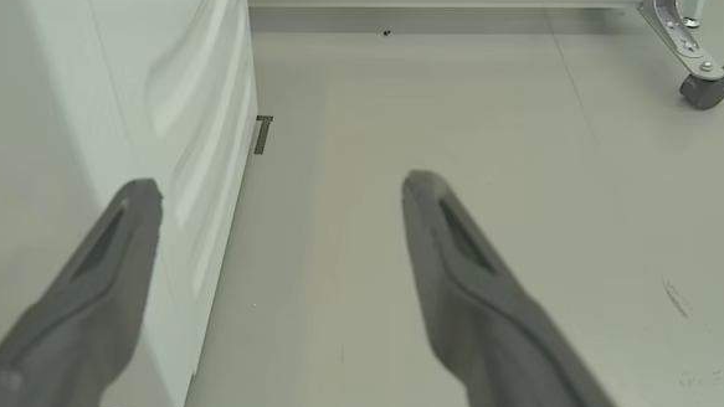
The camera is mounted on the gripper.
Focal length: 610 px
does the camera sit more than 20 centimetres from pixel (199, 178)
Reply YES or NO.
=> YES
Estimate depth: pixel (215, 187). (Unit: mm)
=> 583 millimetres
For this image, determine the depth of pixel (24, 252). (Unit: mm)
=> 352 millimetres
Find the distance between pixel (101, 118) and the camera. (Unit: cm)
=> 31.0 centimetres
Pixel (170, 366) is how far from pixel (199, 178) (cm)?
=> 15.0 centimetres
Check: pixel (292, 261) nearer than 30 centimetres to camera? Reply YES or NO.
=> NO
